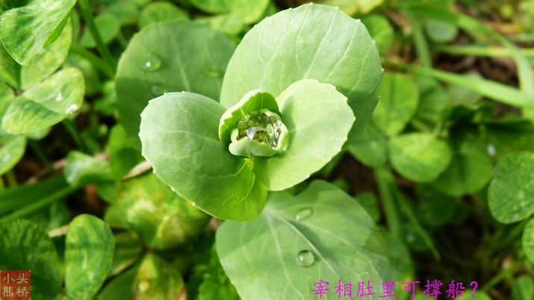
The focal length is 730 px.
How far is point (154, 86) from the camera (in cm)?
19.1
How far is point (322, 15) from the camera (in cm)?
15.7
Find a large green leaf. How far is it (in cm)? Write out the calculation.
Position in the image: (308, 57)
Endpoints: (233, 56), (379, 60)
Size in the image = √((379 − 233)² + (60 − 56)²) = 146 px
Real size ≈ 3.2 cm
Depth = focal length × real size ÷ size in the image = 730 × 3.2 ÷ 146 = 16.0 cm
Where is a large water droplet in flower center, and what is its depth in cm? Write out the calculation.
Position in the image: (262, 127)
Endpoints: (239, 122), (286, 132)
Size in the image = √((286 − 239)² + (132 − 122)²) = 48 px
Real size ≈ 1.0 cm
Depth = focal length × real size ÷ size in the image = 730 × 1.0 ÷ 48 = 15.2 cm
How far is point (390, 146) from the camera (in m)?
0.24
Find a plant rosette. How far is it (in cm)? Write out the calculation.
Position in the image: (267, 114)
Endpoints: (168, 183), (370, 38)
Size in the image = √((370 − 168)² + (183 − 38)²) = 249 px
Real size ≈ 5.4 cm
Depth = focal length × real size ÷ size in the image = 730 × 5.4 ÷ 249 = 15.8 cm
